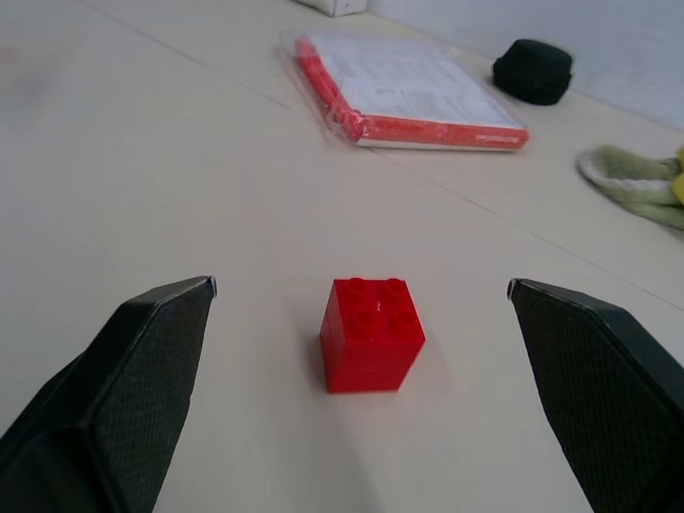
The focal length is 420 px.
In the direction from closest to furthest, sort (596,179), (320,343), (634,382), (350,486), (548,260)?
(634,382) → (350,486) → (320,343) → (548,260) → (596,179)

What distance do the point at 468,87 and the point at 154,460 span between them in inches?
17.27

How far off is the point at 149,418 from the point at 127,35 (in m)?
0.452

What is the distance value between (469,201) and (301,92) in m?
0.187

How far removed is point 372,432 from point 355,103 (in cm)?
26.6

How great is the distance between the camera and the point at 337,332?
0.159 m

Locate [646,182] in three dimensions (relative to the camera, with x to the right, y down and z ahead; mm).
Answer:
(257, -61, 354)

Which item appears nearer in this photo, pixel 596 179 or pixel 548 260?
pixel 548 260

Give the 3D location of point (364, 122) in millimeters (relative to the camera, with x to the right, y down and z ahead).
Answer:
(20, -101, 323)

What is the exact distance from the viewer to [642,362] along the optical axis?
61mm

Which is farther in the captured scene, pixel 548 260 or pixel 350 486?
pixel 548 260

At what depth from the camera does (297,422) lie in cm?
15.5

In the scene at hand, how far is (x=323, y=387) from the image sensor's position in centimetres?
16.9

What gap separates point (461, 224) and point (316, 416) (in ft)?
0.542

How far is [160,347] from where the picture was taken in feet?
0.234

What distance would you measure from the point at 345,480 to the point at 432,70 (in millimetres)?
420

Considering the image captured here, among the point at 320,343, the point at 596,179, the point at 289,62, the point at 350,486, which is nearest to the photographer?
the point at 350,486

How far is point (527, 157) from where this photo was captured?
0.371m

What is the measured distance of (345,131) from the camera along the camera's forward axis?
1.104ft

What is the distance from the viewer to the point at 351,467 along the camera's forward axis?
0.482 ft

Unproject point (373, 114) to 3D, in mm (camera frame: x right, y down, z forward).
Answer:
(26, -108, 325)

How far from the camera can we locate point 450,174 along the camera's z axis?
0.321 metres

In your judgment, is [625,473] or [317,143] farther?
[317,143]
